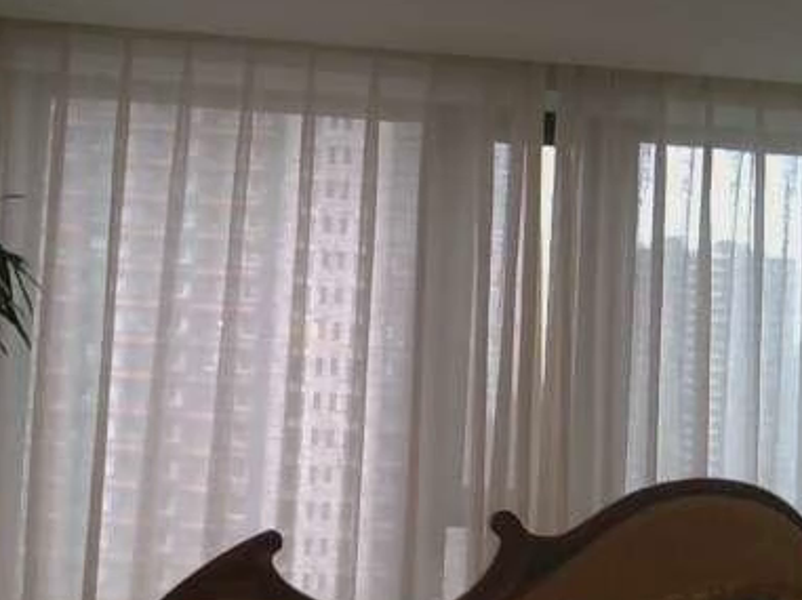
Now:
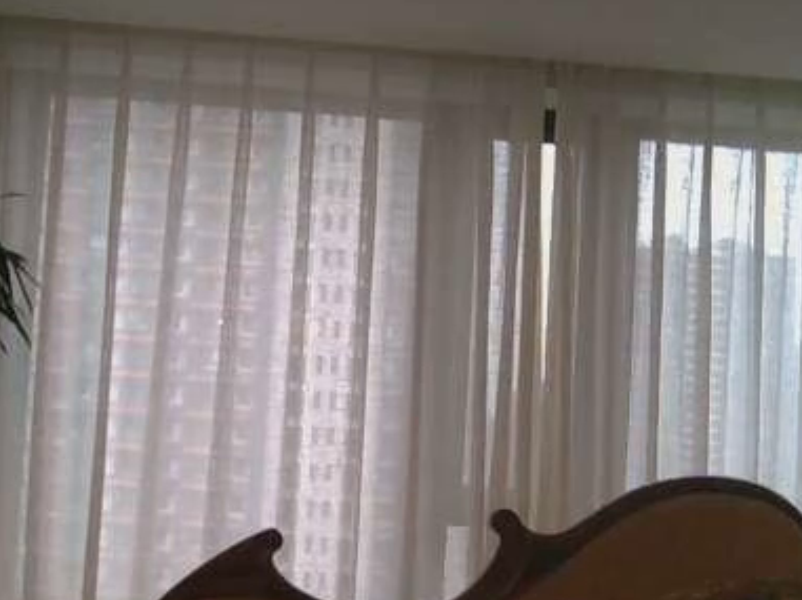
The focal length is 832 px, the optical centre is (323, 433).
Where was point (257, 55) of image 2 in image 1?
[258, 57]
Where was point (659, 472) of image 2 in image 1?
[659, 474]
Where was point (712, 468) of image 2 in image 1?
[712, 470]
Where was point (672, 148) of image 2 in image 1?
[672, 150]
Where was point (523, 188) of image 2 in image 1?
[523, 190]
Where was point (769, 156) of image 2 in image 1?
[769, 159]
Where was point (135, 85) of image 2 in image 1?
[135, 87]
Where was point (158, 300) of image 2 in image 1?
[159, 301]
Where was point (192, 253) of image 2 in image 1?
[193, 255]
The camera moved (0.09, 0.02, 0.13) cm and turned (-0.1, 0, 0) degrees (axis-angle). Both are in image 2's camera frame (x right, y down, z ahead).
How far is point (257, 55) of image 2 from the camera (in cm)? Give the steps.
In image 1: (258, 57)
Lens distortion: small
Corrected for the turn = (258, 57) rotated by (0.1, 0, 0) degrees = (258, 55)
Disparity in x = 258 - 257 = 1 px, too small to triangulate
Estimated depth ≈ 259.9 cm
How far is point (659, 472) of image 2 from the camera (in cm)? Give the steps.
In image 1: (659, 474)
Lens distortion: small
Corrected for the turn = (659, 474) rotated by (0.1, 0, 0) degrees = (659, 473)
Disparity in y = 473 - 472 = 1 px, too small to triangulate
Estimated depth ≈ 258.9 cm
